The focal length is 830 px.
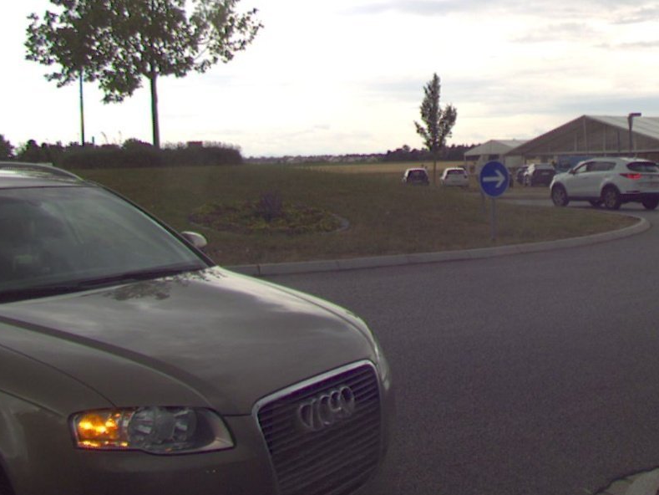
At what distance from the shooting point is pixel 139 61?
77.3 feet

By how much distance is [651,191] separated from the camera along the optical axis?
2427 centimetres

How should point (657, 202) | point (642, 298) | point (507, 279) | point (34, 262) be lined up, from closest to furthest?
1. point (34, 262)
2. point (642, 298)
3. point (507, 279)
4. point (657, 202)

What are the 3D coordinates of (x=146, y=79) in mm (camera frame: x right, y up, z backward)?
(-4458, 4056, -21050)

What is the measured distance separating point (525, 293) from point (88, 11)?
14.9 m

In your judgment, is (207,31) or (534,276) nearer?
(534,276)

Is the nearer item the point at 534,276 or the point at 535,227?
the point at 534,276

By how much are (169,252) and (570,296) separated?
5173 millimetres

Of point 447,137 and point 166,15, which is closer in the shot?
point 166,15

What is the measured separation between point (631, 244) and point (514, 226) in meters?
2.57

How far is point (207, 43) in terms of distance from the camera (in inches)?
813

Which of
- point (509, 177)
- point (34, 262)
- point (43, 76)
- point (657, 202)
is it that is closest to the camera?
point (34, 262)

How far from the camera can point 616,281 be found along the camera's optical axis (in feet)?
30.8

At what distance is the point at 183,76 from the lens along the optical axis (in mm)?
23512

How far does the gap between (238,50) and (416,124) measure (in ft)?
66.9

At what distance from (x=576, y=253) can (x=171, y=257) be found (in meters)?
8.84

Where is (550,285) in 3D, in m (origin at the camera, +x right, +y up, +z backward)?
(2.48, -0.41, -9.17)

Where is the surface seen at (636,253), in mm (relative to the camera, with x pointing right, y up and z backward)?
(4592, -102, -12072)

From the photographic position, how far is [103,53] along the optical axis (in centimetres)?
2154

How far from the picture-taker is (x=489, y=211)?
677 inches

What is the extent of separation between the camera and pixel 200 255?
4.32m

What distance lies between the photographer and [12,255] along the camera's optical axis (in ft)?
13.0

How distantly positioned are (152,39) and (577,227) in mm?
11473
